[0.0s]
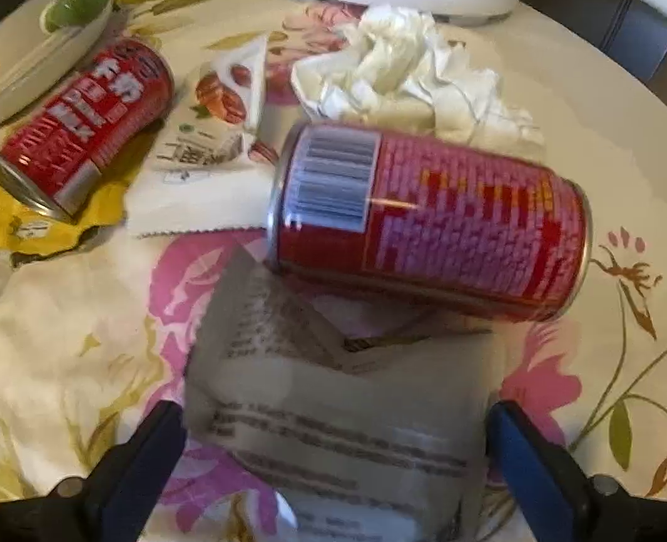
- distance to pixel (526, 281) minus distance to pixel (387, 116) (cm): -3.2
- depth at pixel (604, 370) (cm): 11.5
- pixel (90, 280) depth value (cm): 13.5
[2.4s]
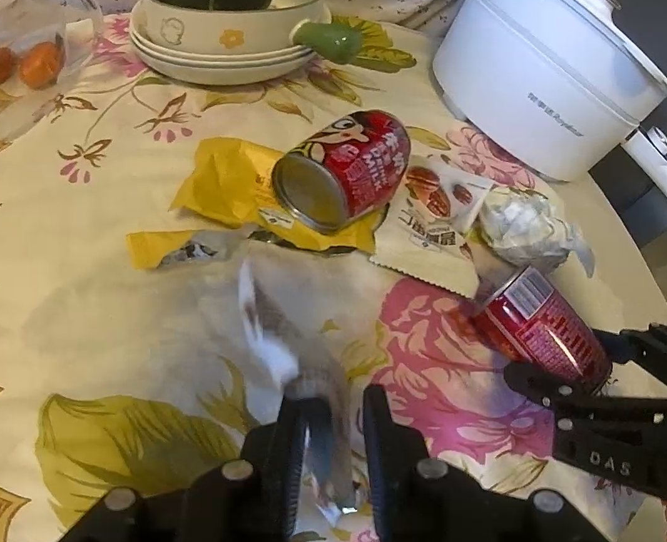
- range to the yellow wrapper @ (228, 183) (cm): 21.3
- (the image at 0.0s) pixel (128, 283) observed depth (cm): 13.3
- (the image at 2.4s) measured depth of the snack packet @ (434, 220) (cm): 25.3
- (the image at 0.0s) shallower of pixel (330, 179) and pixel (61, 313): pixel (330, 179)
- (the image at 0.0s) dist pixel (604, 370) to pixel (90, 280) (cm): 20.6
